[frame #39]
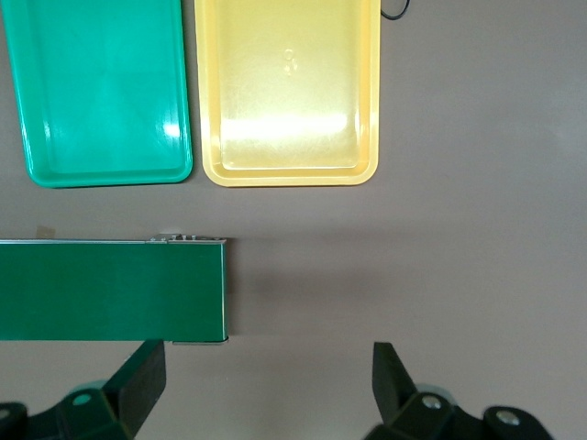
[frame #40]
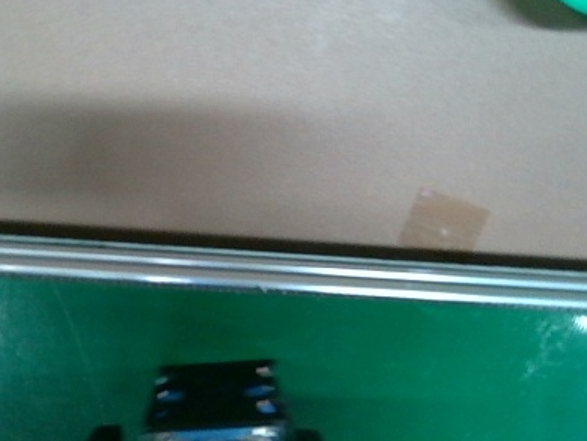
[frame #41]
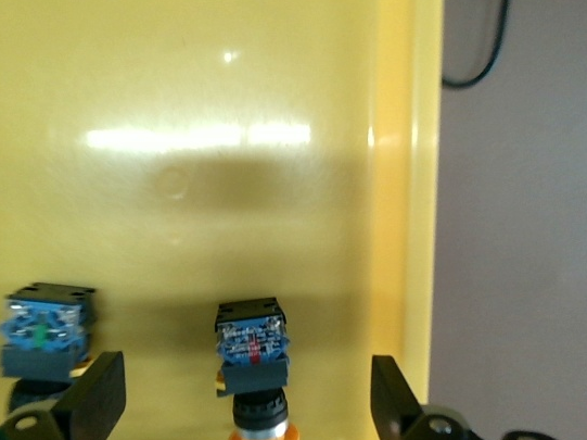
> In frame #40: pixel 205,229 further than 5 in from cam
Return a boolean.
True
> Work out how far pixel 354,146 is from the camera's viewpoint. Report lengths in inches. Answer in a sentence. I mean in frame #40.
It's roughly 8.5 in from the lens.
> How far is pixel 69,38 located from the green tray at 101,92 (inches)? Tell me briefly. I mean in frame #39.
Roughly 3.5 in.
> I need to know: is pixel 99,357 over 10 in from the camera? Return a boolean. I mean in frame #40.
False
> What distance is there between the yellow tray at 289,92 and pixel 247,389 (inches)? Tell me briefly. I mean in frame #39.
approx 19.8 in
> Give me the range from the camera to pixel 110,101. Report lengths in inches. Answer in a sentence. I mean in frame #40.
Its depth is about 8.0 in.
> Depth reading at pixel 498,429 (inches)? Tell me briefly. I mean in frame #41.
Approximately 10.7 in.
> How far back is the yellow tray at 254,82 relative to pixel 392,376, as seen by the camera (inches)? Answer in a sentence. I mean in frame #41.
The yellow tray at 254,82 is farther by 3.4 in.
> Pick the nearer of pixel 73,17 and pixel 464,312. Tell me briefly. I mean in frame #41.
Pixel 73,17, by the look of it.
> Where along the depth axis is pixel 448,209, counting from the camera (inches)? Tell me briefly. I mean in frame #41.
9.7 in or so.
